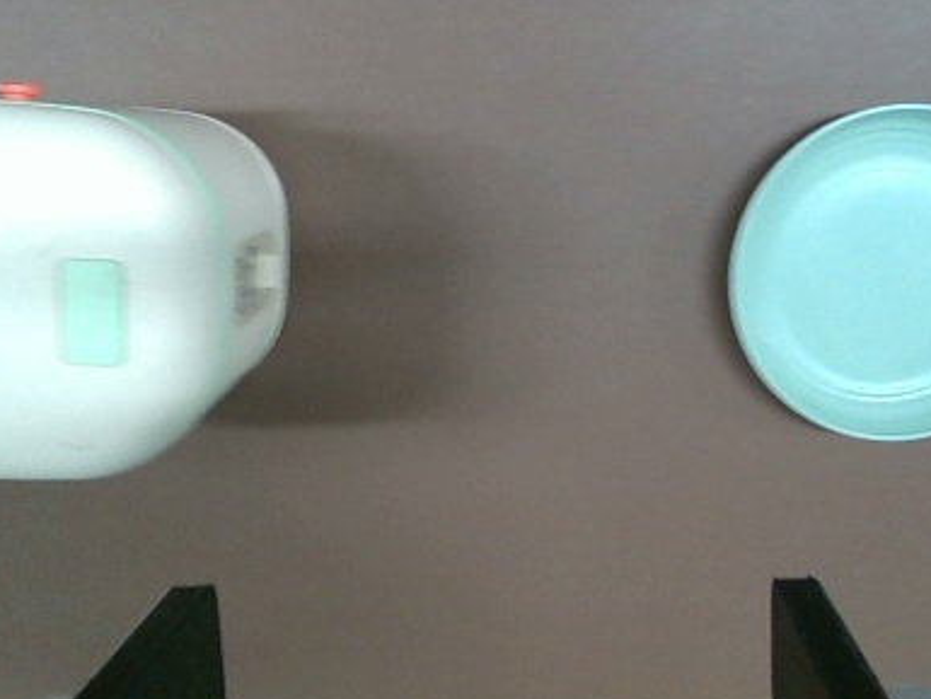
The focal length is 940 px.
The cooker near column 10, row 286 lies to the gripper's left.
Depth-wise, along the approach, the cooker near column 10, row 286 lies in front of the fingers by 219 millimetres.
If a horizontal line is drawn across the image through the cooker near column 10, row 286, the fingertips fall below it.
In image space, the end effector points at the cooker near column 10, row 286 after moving up.
